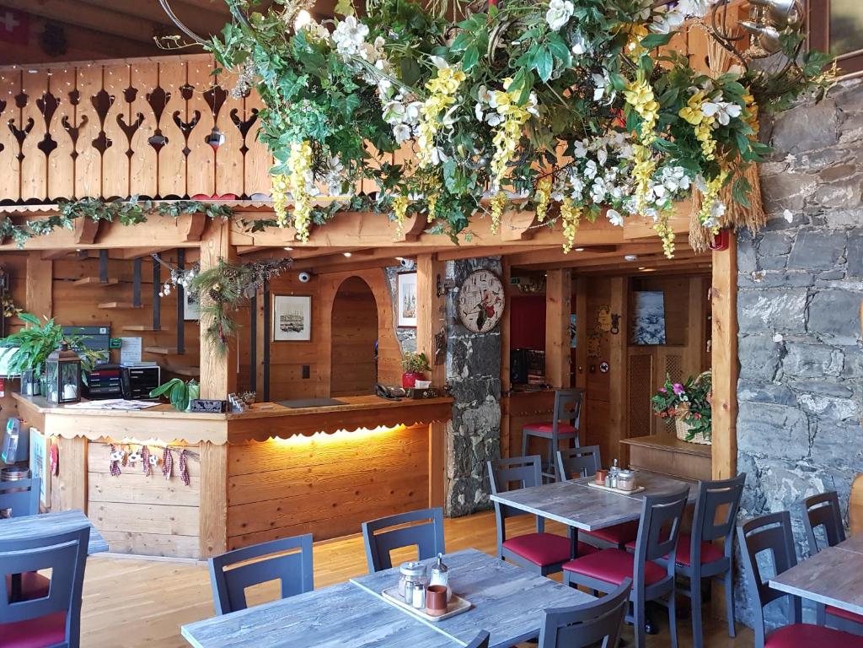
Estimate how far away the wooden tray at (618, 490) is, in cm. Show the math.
Opposite edges: (586, 484), (644, 491)
True span ≈ 34.9 cm
Span in the image = √((644 − 586)² + (491 − 484)²) = 58 px
Focal length ≈ 680 px
Distance = focal length × true span ÷ span in the image = 680 × 34.9 ÷ 58 = 409.2 cm
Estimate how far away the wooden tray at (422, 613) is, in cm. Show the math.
Opposite edges: (380, 593), (473, 606)
True span ≈ 33.5 cm
Span in the image = √((473 − 380)² + (606 − 593)²) = 94 px
Distance = focal length × true span ÷ span in the image = 680 × 33.5 ÷ 94 = 242.3 cm
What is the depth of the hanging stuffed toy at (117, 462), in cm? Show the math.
Opposite edges: (117, 444), (116, 476)
True span ≈ 23.7 cm
Span in the image = √((117 − 116)² + (476 − 444)²) = 32 px
Distance = focal length × true span ÷ span in the image = 680 × 23.7 ÷ 32 = 503.6 cm
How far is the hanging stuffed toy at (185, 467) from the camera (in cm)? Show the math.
Opposite edges: (183, 449), (186, 485)
True span ≈ 26.8 cm
Span in the image = √((186 − 183)² + (485 − 449)²) = 36 px
Distance = focal length × true span ÷ span in the image = 680 × 26.8 ÷ 36 = 506.2 cm
